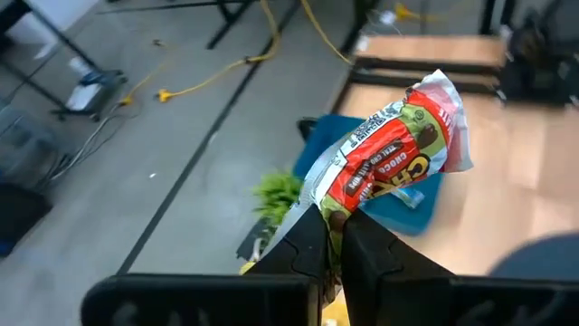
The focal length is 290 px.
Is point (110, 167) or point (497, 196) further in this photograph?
point (110, 167)

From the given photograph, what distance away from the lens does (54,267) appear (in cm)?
192.5

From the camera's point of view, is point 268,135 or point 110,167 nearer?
point 268,135

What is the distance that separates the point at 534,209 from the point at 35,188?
3240 mm

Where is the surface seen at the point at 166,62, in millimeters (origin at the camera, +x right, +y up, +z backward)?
(-1313, 1082, -3030)

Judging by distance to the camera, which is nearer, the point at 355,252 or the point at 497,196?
the point at 355,252

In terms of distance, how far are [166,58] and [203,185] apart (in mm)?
1862

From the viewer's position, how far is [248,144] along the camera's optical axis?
1.968 m

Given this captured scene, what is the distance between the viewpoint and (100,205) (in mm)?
2123

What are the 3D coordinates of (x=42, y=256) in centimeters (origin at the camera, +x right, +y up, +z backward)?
(-174.3, -63.1, -202.0)

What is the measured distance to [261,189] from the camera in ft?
1.506

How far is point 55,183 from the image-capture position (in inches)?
96.89

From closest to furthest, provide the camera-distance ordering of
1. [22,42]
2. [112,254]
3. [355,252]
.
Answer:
[355,252] → [112,254] → [22,42]

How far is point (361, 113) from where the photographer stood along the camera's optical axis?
670 millimetres

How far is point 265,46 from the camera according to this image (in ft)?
8.320

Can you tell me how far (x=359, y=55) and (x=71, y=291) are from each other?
2.100m

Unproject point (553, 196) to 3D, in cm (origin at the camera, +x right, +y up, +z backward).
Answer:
(41.0, -4.8, -45.6)

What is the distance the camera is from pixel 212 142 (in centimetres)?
210.5

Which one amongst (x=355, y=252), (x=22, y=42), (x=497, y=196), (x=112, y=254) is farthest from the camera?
(x=22, y=42)

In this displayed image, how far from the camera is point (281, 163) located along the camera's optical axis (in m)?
1.784

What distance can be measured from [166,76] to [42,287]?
6.463ft

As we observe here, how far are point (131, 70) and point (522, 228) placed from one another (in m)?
3.630

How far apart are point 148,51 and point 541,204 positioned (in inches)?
147.82
